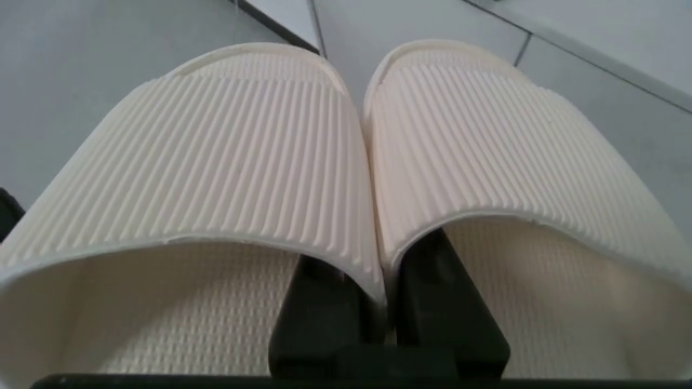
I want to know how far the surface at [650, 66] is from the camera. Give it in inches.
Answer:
9.3 in.
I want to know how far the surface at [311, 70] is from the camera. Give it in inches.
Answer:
6.2 in.
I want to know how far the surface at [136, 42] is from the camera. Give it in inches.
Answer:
57.6 in.
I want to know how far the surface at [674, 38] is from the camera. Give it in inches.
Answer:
9.4 in.
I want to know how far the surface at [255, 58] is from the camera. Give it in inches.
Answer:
6.1 in.
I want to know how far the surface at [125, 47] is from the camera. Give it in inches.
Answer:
57.2 in.
